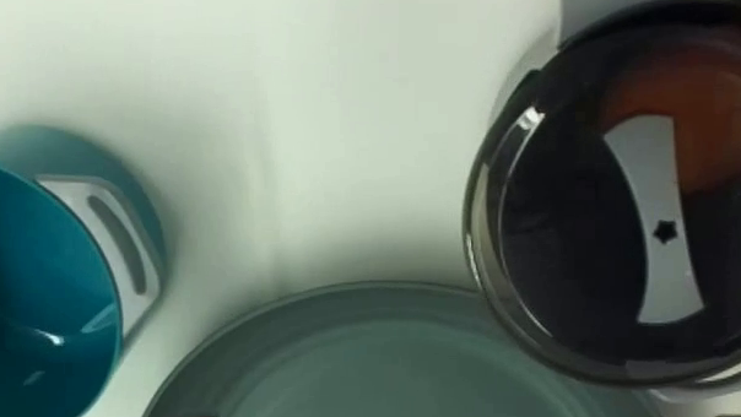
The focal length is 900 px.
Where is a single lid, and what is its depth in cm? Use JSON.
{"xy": [660, 212], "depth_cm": 26.7}
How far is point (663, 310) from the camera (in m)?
0.283
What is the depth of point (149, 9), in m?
0.363
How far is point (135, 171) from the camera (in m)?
0.391
